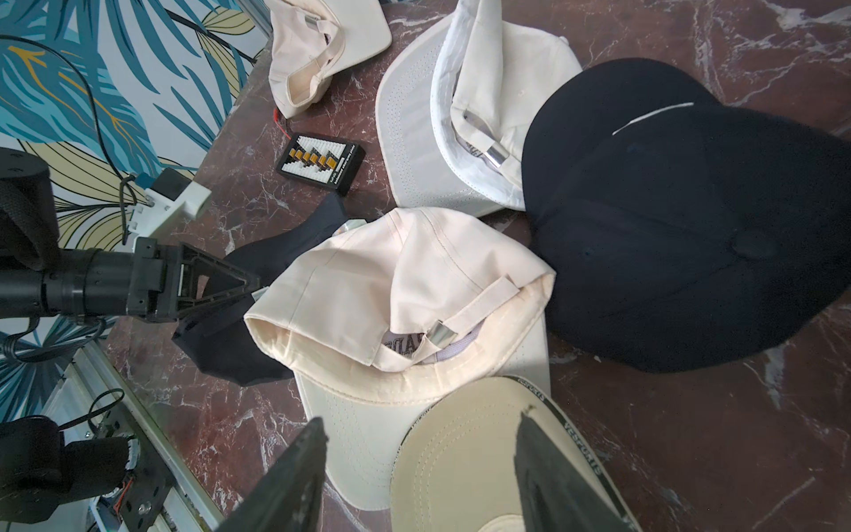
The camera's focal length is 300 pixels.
Q: State the position of the silver buckle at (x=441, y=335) relative to the fingertips of the gripper as x, y, z values in cm, with the camera axes being x right, y down, z forward.
A: (1.6, -0.2, 11.8)
